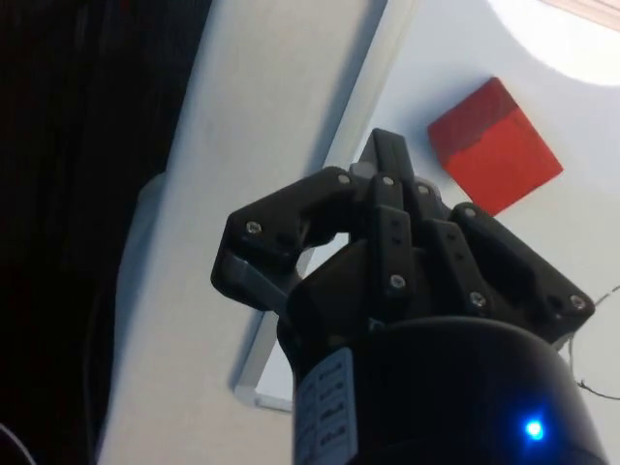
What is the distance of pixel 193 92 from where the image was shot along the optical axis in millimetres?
371

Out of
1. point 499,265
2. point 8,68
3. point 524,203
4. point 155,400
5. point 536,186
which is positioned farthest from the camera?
point 8,68

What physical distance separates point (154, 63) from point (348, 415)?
1.104 meters

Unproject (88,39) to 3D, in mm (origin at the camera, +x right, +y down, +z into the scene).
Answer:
(-403, -368, 1074)

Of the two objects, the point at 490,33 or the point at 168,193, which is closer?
the point at 490,33

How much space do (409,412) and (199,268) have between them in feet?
1.190

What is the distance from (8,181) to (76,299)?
32.9 centimetres

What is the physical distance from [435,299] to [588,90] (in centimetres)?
27.6

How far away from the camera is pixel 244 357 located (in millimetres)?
508

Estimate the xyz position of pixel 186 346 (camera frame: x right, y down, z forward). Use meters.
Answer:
(-0.106, 0.088, 0.500)

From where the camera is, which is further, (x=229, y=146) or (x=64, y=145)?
(x=64, y=145)

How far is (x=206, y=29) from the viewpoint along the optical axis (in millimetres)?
352

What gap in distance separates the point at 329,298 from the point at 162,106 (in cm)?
109.3

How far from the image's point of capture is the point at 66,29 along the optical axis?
1.063m

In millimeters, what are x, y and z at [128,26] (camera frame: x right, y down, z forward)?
(-328, -387, 1063)

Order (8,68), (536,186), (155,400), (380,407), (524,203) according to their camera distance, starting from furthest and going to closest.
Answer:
1. (8,68)
2. (155,400)
3. (524,203)
4. (536,186)
5. (380,407)

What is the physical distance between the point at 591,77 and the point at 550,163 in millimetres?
70

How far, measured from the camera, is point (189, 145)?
0.389 meters

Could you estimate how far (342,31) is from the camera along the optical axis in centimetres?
34.4

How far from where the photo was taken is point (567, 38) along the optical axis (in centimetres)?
34.2

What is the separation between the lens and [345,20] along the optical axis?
34.0 centimetres

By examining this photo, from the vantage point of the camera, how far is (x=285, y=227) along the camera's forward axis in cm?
16.1

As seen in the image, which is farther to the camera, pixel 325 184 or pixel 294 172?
pixel 294 172
